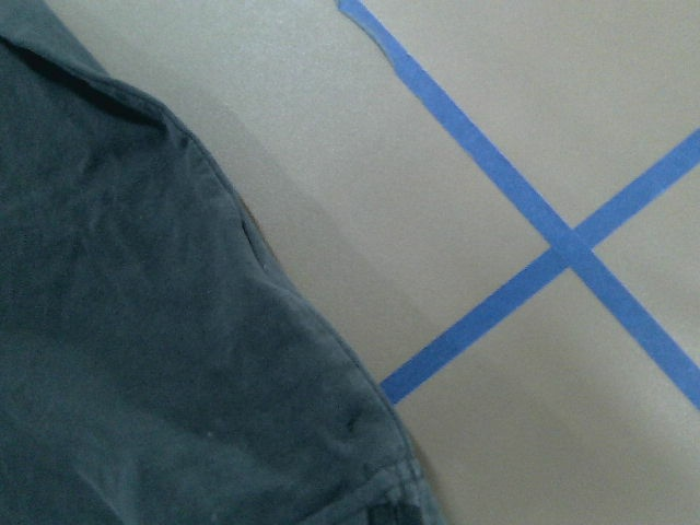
Need depth of the point at (631, 343) from the camera.
(A) 0.067 meters
(B) 0.184 meters
(C) 0.305 meters
(D) 0.111 meters
Answer:
B
I need to know which of the point at (646, 247) and the point at (252, 44) is farther from the camera.
(A) the point at (646, 247)
(B) the point at (252, 44)
Answer:
B
Which is farther out, the point at (7, 164) or the point at (548, 458)?
(A) the point at (7, 164)
(B) the point at (548, 458)
Answer:
A
